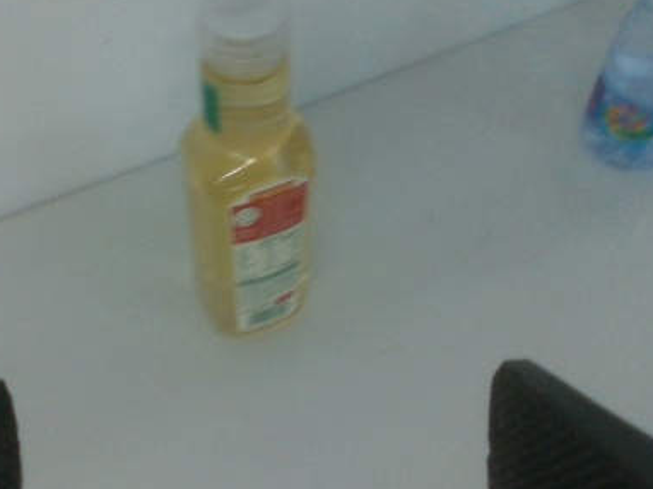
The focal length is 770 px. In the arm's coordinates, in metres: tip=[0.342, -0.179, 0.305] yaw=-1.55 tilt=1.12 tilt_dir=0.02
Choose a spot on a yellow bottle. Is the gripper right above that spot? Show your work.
Yellow bottle: pixel (248, 187)
Where the gripper would land: below the picture
Gap right in the picture ≈ 0.002 m
Gap up in the picture ≈ 0.205 m
Picture right, in the arm's axes = (cos(yaw), sin(yaw)) = (cos(-1.55), sin(-1.55)) = (0.021, -1.000)
Picture up, in the arm's axes = (-sin(yaw), cos(yaw)) = (1.000, 0.021)
Move = gap right × picture right + gap up × picture up = 0.002 × (0.021, -1.000) + 0.205 × (1.000, 0.021) = (0.205, 0.002) m
Goal = tip + move = (0.342, -0.179) + (0.205, 0.002) = (0.547, -0.177) m
Distance to move = √(0.205² + 0.002²) = 0.205 m
Lined up (within 0.02 m)? 0.205 ≥ 0.02, so no
